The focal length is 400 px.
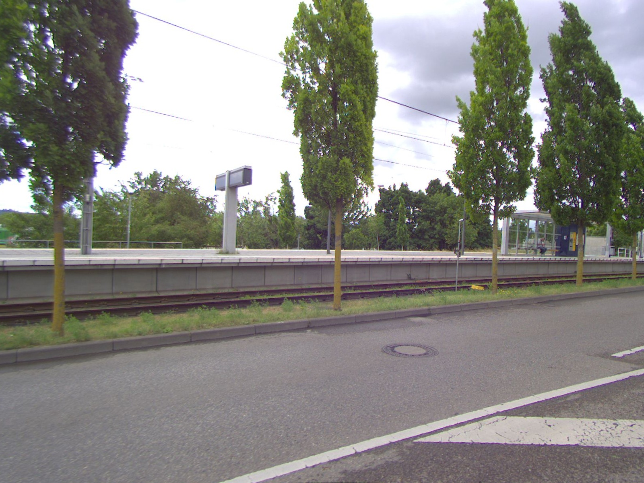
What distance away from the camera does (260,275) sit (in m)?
14.4

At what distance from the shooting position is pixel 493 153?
11328mm

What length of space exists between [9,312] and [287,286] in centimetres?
723

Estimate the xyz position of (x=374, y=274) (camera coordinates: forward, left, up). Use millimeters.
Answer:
(17133, -2274, -1368)

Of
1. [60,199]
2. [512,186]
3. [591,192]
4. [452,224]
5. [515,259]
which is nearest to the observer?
[60,199]

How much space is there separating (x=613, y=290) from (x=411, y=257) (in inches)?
292

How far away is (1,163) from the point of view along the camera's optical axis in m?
5.99

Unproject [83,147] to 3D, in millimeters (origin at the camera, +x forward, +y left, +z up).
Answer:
(6041, 3517, 1335)

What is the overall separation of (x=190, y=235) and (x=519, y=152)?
108ft

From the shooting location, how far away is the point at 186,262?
12443 millimetres

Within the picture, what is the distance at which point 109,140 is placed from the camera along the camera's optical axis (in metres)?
6.34

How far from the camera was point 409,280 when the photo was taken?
16.3 meters

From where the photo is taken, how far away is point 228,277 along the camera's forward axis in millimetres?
13829

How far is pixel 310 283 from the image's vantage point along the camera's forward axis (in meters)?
14.6

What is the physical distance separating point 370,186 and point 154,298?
22.2 ft

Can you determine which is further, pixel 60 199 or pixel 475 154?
pixel 475 154

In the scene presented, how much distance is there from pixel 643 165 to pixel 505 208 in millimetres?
10768

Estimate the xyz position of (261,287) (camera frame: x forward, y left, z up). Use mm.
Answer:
(12899, 1944, -1429)

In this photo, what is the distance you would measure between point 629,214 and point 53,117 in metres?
21.3

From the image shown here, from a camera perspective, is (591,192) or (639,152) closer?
(591,192)

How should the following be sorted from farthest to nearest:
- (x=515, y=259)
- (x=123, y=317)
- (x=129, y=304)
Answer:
(x=515, y=259)
(x=129, y=304)
(x=123, y=317)

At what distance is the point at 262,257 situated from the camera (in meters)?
13.7

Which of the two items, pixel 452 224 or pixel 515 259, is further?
pixel 452 224
